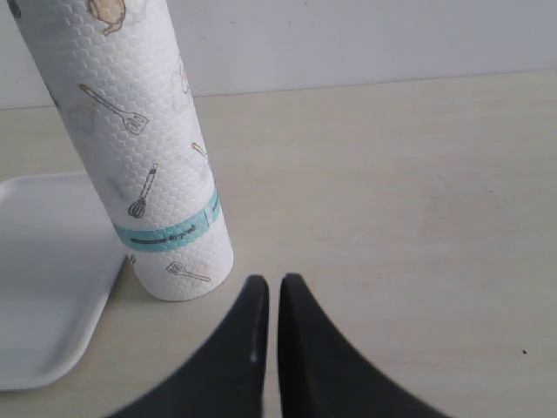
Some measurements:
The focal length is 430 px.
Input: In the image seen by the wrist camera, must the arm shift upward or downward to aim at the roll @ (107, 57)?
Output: Up.
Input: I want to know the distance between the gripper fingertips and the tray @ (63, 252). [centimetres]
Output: Approximately 35.0 centimetres.
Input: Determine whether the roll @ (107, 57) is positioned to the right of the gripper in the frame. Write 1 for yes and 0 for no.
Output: 0
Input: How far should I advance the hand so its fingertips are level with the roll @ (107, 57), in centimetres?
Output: Approximately 13.6 centimetres.
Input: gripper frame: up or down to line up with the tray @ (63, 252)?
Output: Down.
